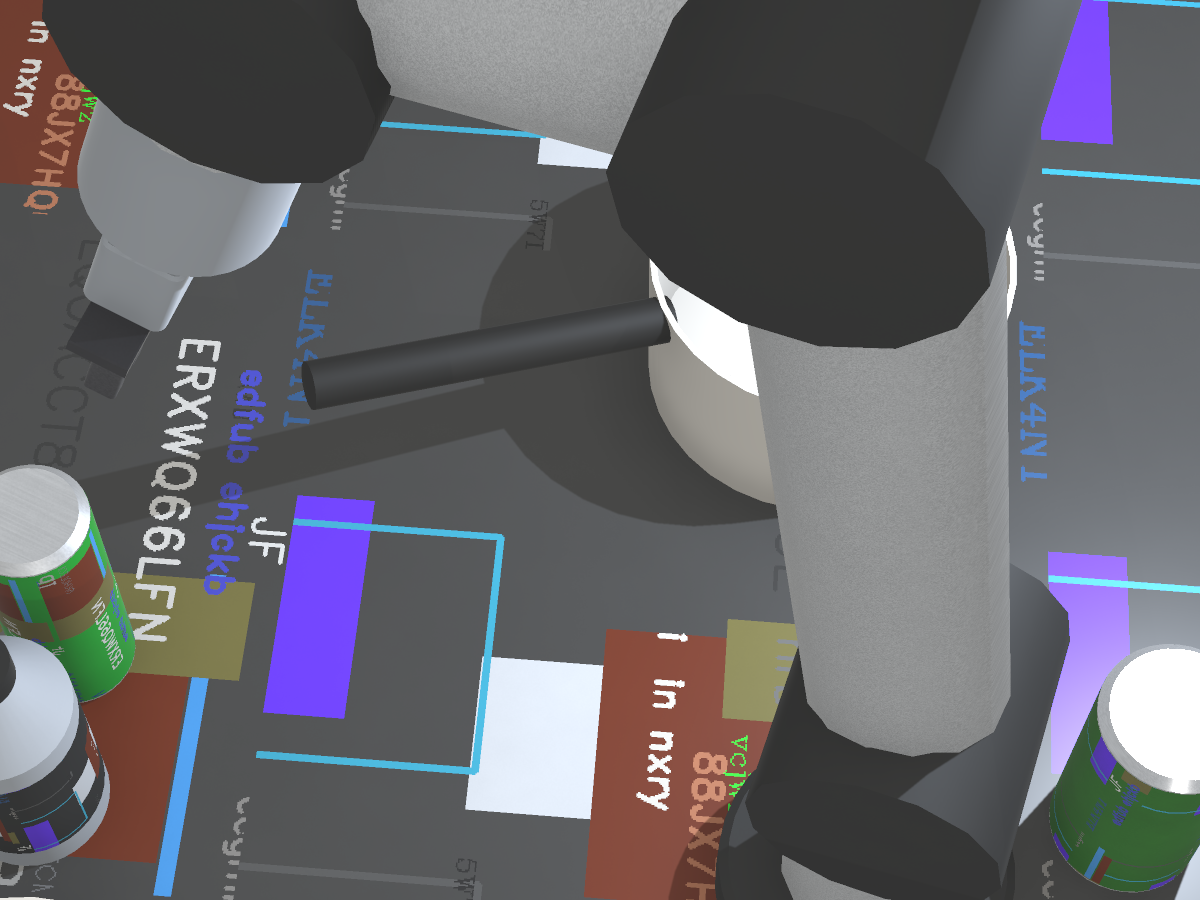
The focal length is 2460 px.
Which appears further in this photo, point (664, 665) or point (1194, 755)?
point (664, 665)

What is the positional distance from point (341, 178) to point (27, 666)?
36.5 cm

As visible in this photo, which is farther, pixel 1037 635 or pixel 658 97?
pixel 1037 635

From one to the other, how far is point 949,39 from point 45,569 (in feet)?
1.815

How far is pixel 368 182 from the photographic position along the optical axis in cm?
127.0

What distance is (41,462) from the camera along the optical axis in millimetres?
1184

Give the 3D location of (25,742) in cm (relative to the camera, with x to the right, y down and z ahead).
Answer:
(-23.3, 11.9, 99.8)

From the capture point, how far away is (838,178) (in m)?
0.574

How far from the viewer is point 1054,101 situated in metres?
1.303

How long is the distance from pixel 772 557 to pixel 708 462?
5.5 centimetres

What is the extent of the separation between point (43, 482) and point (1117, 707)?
1.482ft

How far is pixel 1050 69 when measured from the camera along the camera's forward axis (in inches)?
24.05

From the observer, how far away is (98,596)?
41.54 inches

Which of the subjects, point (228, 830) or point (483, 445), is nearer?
point (228, 830)

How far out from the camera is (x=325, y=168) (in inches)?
26.91

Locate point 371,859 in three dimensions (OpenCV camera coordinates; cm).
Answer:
(-10.1, 18.1, 108.5)

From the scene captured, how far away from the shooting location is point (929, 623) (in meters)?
0.789
